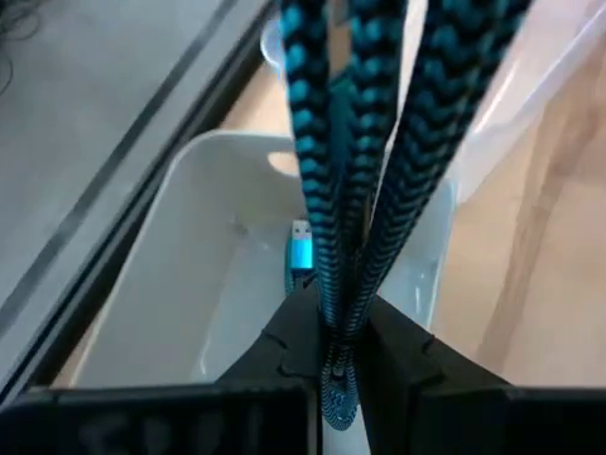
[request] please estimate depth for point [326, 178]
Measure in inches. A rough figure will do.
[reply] 2 in
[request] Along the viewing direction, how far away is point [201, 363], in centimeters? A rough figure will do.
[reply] 24 cm
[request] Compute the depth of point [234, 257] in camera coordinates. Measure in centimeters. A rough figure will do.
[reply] 26 cm
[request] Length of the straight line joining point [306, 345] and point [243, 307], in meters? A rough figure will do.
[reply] 0.18 m
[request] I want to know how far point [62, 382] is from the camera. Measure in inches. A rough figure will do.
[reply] 11 in
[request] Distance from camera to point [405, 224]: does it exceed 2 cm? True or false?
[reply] True
